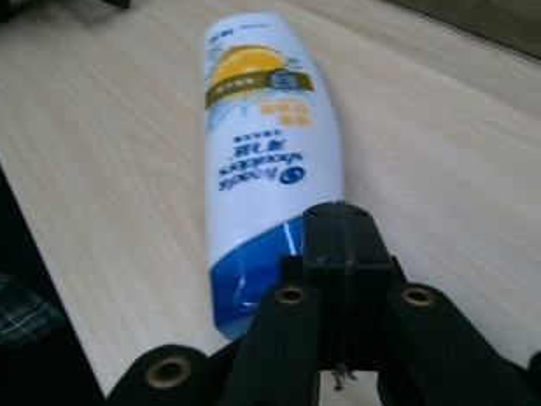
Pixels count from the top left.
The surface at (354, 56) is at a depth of twenty-two centimetres.
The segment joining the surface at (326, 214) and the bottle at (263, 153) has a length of six centimetres.
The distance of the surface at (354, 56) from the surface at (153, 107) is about thirteen centimetres.
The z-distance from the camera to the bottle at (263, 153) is fifteen centimetres.
